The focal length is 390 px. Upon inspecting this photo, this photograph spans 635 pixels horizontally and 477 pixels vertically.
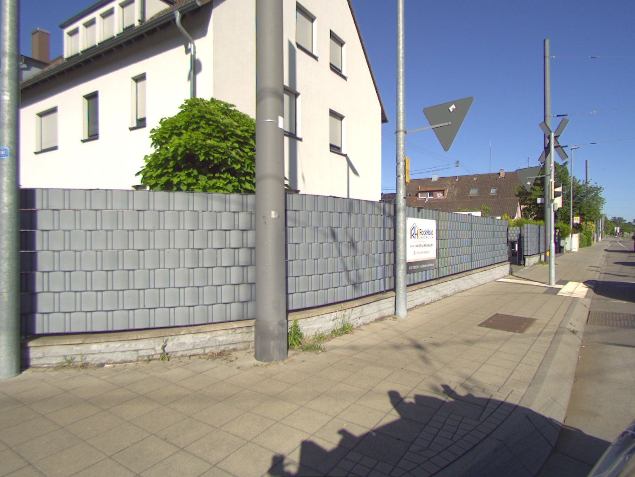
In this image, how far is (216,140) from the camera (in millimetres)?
5875

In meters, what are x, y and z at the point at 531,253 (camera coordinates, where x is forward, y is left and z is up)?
(18.08, -9.85, -0.68)

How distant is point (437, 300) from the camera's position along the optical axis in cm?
806

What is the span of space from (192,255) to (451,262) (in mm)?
6547

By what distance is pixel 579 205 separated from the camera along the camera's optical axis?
1588 inches

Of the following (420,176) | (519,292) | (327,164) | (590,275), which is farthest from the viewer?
(420,176)

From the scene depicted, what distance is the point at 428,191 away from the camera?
62.3m

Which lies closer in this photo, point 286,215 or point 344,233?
point 286,215

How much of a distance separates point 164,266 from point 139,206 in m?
0.66

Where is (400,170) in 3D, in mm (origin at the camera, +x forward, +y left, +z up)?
(6493, -1376, 1085)

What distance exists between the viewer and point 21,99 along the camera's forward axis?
3756 mm

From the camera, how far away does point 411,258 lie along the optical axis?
23.8 feet

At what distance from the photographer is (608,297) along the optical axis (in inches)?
378

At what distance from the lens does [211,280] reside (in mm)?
4421

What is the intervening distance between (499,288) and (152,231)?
8.75 meters

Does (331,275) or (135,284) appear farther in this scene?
(331,275)

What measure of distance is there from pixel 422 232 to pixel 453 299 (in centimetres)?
163

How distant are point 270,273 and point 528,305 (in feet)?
19.0

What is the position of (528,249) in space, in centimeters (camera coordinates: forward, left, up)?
(1805, -969, -49)

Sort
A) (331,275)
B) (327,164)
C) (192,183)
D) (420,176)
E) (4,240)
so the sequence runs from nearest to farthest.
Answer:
(4,240) < (331,275) < (192,183) < (327,164) < (420,176)

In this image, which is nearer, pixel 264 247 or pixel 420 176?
pixel 264 247

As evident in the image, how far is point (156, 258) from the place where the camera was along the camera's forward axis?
420 centimetres

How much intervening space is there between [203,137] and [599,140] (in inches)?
772
